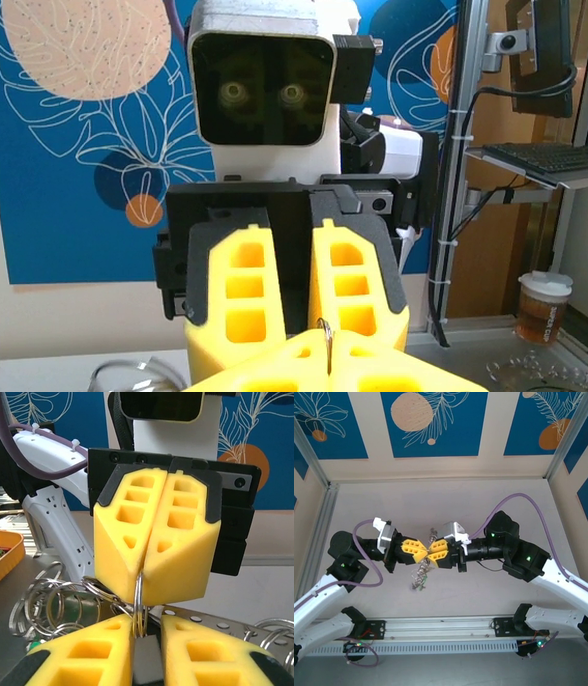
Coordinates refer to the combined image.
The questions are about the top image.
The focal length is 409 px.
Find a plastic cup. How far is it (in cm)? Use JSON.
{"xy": [540, 305], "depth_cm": 79.4}
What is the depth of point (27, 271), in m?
0.699
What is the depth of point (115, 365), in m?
0.693
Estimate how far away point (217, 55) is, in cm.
12.2
